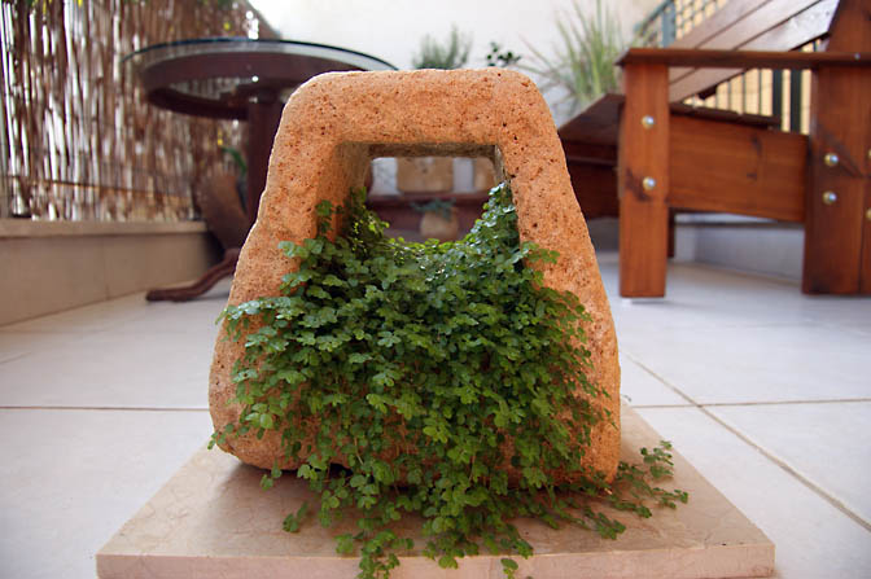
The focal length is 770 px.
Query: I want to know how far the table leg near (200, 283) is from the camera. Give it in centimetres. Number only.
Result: 176.4
